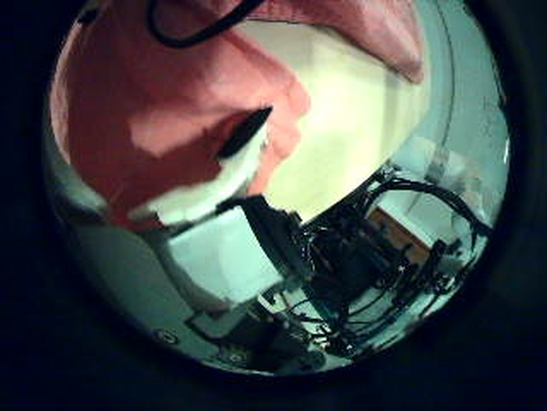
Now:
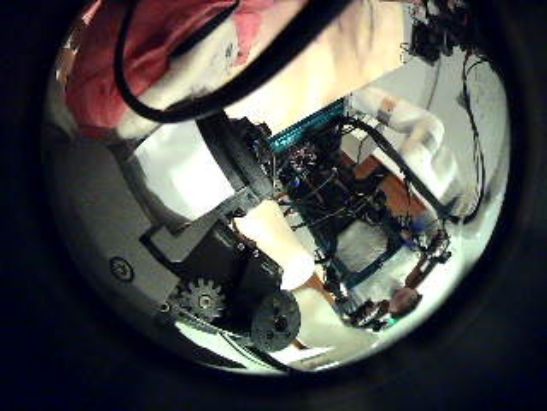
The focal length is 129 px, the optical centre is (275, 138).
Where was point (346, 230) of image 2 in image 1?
[357, 298]
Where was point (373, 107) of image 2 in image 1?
[423, 162]
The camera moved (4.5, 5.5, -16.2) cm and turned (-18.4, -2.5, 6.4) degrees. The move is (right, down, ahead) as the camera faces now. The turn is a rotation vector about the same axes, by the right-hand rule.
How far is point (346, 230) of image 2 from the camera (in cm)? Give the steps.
Same point in image 1: (357, 298)
Lens distortion: too large to triangulate
Estimated depth ≈ 52.3 cm
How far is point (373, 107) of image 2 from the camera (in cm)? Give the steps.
Same point in image 1: (423, 162)
Lens distortion: too large to triangulate
Estimated depth ≈ 32.6 cm
